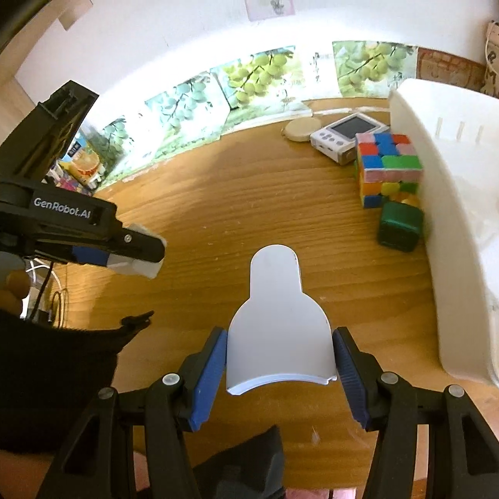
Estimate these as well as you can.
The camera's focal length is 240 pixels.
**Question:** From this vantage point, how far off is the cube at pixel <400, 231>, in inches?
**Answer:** 6.7 in from the camera.

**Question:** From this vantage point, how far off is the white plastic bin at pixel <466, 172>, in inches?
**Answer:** 8.1 in from the camera.

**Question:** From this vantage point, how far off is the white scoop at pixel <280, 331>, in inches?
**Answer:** 4.1 in from the camera.

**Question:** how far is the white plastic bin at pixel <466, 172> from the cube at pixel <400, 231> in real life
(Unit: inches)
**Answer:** About 6.5 in apart.

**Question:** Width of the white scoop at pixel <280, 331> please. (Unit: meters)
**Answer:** Maybe 0.046 m.

